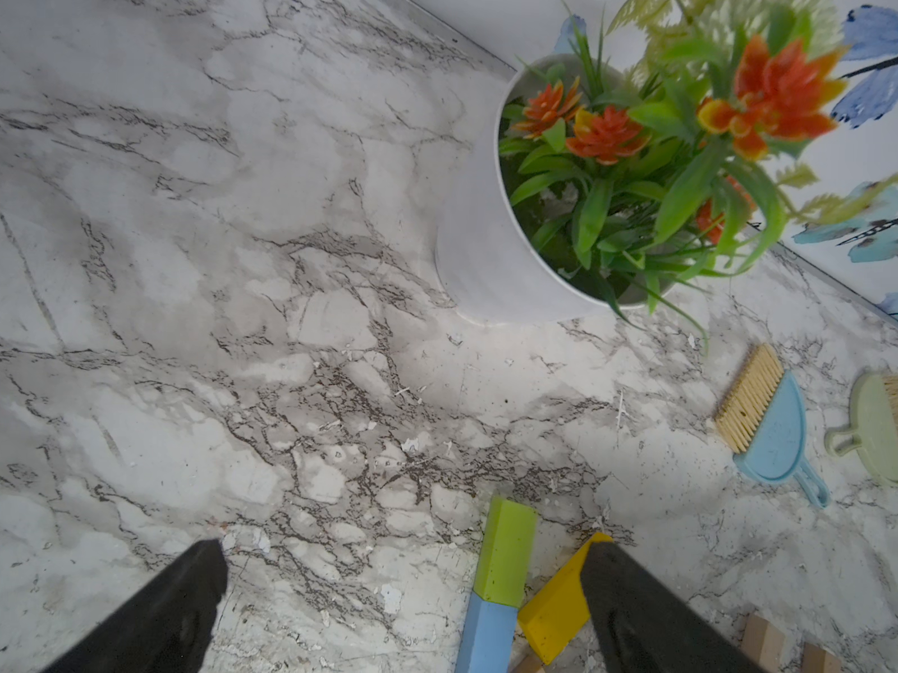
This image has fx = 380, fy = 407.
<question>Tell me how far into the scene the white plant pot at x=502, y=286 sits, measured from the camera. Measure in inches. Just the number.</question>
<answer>8.1</answer>
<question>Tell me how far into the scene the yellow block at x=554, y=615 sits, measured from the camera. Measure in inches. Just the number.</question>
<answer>10.2</answer>
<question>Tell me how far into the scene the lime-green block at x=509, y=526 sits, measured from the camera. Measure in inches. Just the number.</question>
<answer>10.2</answer>
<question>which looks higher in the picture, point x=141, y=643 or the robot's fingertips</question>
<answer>the robot's fingertips</answer>
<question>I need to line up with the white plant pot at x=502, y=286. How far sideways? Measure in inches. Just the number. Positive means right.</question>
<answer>2.2</answer>
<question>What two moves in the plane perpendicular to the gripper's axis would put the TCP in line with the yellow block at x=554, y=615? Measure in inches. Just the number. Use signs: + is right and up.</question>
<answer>[4.2, -7.3]</answer>
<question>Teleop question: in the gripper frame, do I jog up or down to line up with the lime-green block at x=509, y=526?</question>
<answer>down</answer>
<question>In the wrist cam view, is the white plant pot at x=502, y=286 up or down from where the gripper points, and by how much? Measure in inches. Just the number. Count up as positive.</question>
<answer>0.8</answer>
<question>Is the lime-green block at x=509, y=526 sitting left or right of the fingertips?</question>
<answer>right</answer>
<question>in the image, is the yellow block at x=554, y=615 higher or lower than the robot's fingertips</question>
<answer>lower</answer>
